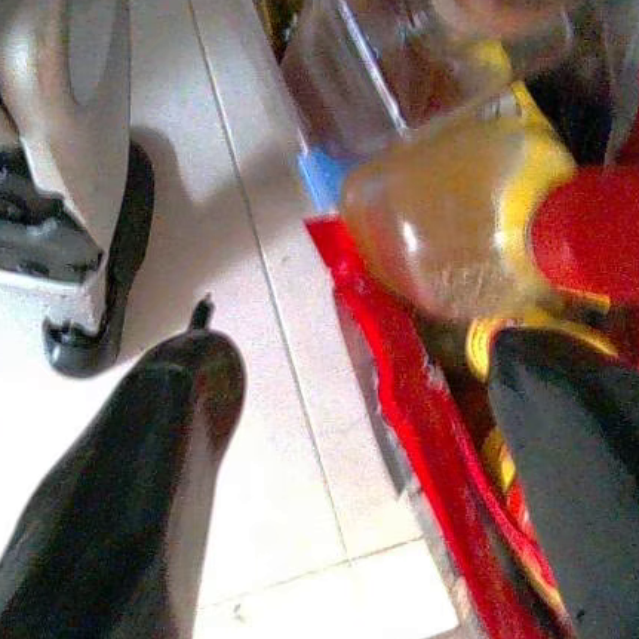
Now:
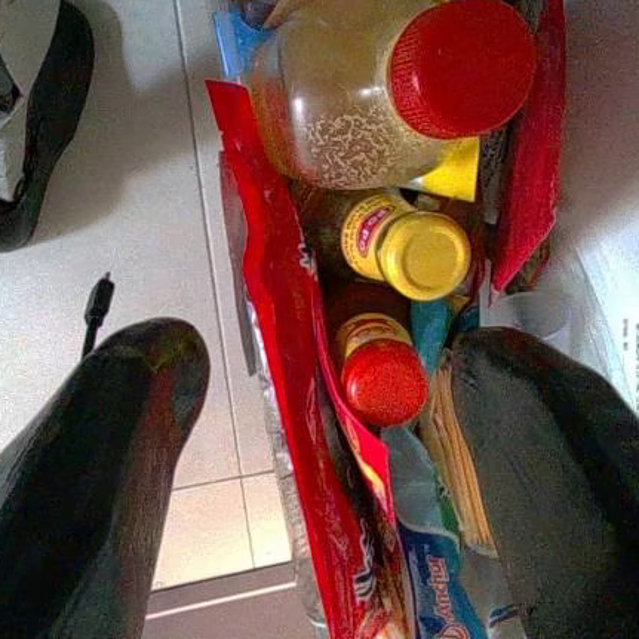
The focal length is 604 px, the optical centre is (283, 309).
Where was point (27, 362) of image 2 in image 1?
hidden
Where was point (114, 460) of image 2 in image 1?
on the gripper
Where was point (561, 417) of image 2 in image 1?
on the gripper
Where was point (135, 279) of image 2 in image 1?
hidden
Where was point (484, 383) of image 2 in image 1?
on the gripper
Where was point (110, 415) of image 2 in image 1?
on the gripper
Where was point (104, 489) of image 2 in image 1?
on the gripper
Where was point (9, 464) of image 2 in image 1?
on the gripper
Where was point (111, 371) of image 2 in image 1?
on the gripper
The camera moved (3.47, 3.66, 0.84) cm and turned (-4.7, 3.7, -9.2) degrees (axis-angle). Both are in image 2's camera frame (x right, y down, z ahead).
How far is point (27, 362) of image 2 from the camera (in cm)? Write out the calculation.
Match in image 1: hidden, so can't triangulate
Estimated depth ~ 60.4 cm
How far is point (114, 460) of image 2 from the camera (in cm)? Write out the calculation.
Match in image 1: it moves with the camera, so can't triangulate
Estimated depth ~ 6.4 cm
